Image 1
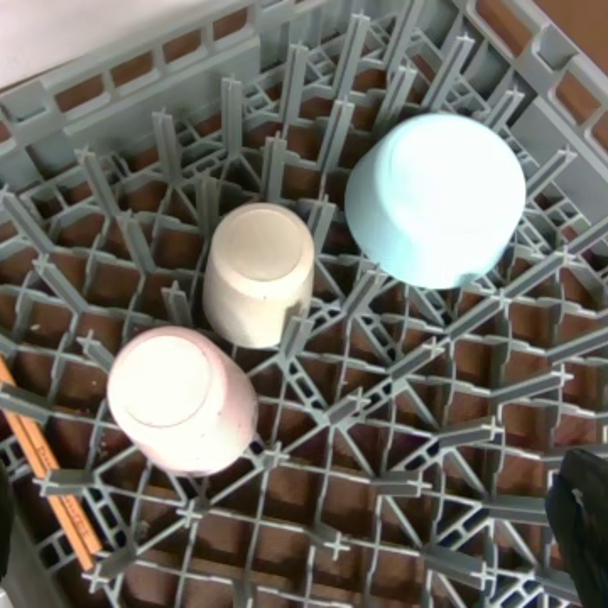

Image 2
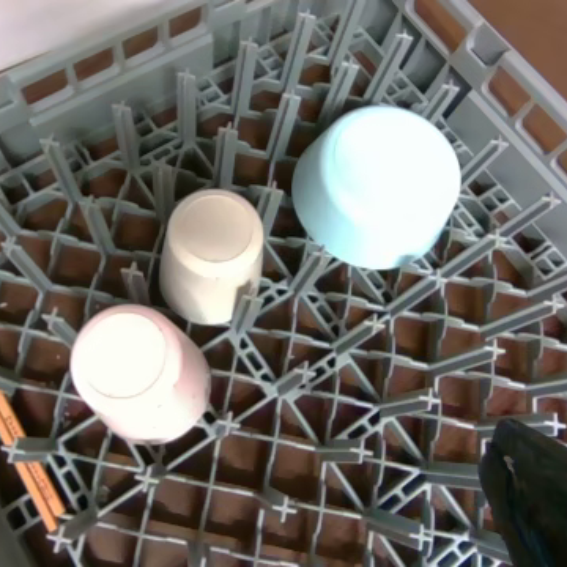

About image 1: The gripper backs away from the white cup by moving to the right.
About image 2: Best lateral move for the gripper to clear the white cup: right.
